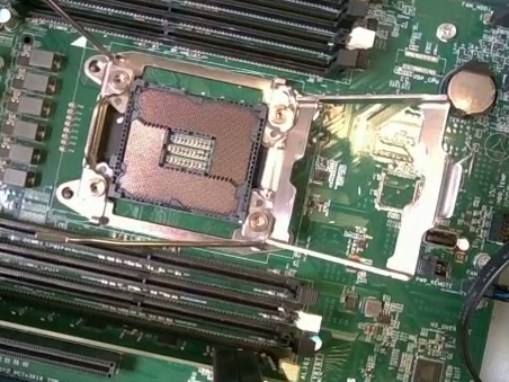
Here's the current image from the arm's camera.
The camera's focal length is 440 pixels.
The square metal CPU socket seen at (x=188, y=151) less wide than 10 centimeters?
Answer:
Yep.
